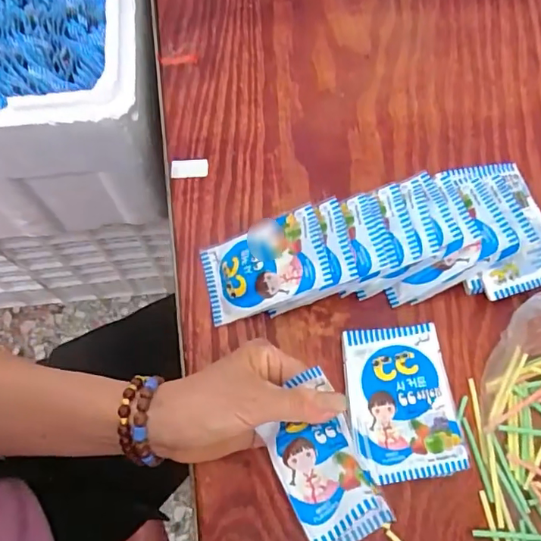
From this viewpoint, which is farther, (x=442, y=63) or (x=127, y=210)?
(x=127, y=210)

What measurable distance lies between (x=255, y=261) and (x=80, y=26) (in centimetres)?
42.3

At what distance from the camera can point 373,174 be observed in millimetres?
452

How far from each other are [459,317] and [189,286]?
0.219 m

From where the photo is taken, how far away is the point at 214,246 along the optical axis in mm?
424

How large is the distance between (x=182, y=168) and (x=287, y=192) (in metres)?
0.096

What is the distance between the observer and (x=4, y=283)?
925mm

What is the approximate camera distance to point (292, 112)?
0.476 meters

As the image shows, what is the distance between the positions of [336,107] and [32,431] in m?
0.364

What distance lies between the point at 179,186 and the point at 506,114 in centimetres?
30.7

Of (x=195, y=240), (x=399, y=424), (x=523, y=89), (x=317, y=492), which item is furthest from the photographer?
(x=523, y=89)

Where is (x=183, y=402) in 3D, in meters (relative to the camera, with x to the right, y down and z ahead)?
(-0.054, 0.083, 0.321)

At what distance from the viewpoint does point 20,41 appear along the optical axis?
0.621 meters

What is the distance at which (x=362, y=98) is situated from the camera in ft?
1.556

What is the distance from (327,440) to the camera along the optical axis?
305 mm

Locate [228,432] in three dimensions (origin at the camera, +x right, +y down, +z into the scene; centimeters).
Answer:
(-2.6, 10.1, 31.8)

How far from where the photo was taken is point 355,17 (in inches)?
20.07

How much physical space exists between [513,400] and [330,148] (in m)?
0.254

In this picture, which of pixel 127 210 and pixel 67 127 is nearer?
pixel 67 127

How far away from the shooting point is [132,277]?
97.4cm

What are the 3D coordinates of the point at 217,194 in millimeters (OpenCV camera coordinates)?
(-47, -66, 445)

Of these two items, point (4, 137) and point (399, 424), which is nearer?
point (399, 424)

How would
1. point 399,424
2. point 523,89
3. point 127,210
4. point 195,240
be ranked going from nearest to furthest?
point 399,424 < point 195,240 < point 523,89 < point 127,210
